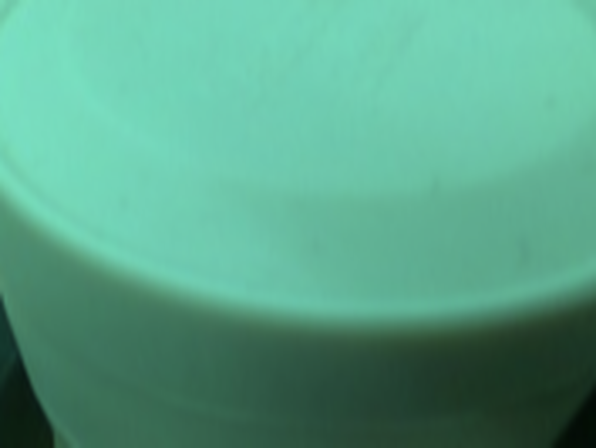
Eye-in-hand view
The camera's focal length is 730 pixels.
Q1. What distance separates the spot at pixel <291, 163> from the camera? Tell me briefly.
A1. Roughly 56 mm from the viewpoint.

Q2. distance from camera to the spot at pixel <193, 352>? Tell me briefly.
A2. 48 mm from the camera.

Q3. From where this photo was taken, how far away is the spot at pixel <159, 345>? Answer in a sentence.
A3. That's 49 mm.

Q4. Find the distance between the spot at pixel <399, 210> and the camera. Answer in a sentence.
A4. I'd say 54 mm.

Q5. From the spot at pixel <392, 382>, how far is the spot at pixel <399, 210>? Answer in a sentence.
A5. I'd say 12 mm.

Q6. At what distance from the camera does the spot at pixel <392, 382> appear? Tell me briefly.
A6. 49 mm, roughly.

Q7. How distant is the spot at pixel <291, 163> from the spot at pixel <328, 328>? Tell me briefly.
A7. approx 15 mm

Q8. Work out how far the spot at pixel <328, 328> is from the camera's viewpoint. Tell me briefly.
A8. Depth: 47 mm.

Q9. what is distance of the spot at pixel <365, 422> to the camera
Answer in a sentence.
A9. The depth is 51 mm.

